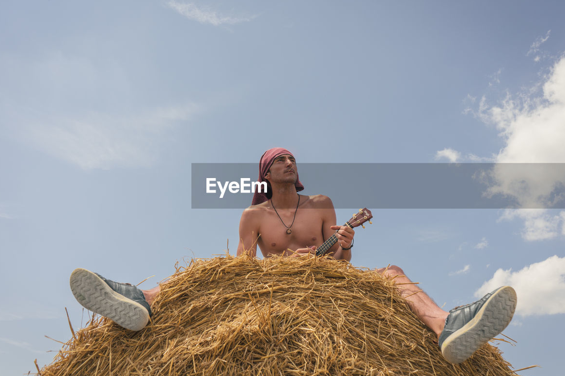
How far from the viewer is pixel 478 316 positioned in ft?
7.54

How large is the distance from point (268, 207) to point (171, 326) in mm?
2171

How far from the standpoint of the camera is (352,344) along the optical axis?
7.81 ft

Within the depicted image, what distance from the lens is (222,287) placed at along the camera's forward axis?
2838 millimetres

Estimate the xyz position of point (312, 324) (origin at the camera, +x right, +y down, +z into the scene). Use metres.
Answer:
(0.17, 0.80, 2.40)

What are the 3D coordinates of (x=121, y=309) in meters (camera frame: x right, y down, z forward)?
(-0.99, 0.75, 2.53)

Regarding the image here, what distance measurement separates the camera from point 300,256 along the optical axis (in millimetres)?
3094

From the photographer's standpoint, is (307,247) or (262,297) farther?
(307,247)

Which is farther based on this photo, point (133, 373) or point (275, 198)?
point (275, 198)

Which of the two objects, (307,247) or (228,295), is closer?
(228,295)

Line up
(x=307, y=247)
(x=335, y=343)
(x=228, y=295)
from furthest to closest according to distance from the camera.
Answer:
(x=307, y=247) > (x=228, y=295) > (x=335, y=343)

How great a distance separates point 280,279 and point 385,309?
2.37 feet

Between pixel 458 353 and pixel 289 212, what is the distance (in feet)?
7.89

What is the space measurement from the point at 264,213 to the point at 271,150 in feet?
2.46

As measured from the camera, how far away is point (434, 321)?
8.68ft

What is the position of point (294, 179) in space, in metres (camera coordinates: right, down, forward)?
(0.13, -0.09, 4.42)

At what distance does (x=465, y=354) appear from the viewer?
241 cm

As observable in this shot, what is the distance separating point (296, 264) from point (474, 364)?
1.35 metres

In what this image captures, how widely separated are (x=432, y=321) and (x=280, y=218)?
82.3 inches

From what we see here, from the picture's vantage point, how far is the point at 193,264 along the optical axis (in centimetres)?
299

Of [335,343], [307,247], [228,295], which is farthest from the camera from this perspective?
[307,247]

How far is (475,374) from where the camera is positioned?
2.67 m

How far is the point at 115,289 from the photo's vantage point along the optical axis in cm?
265
